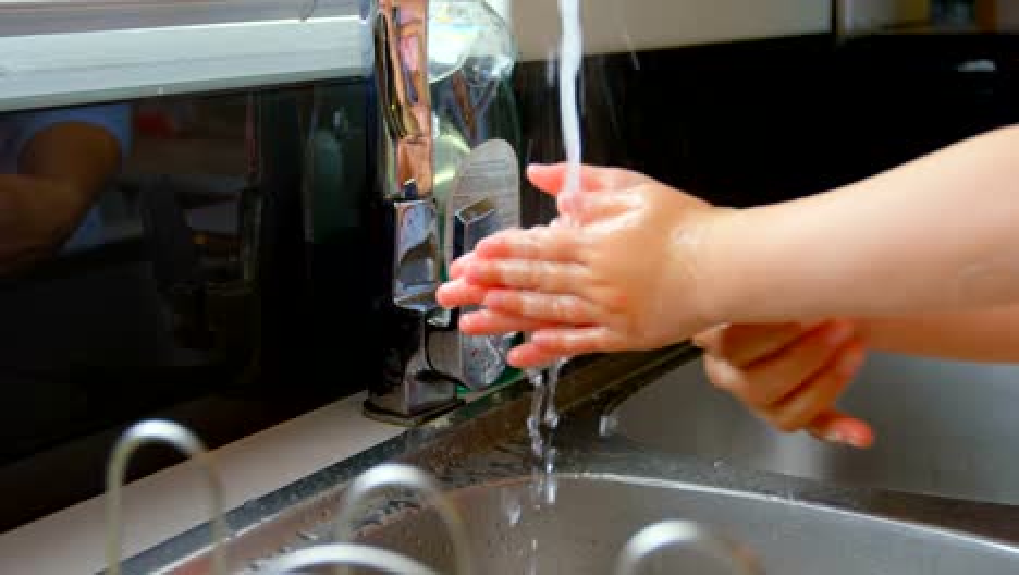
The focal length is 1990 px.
- what length is the faucet base
- 4.9 centimetres.
- Give me the range from the camera to the faucet base.
- 94.7 centimetres.
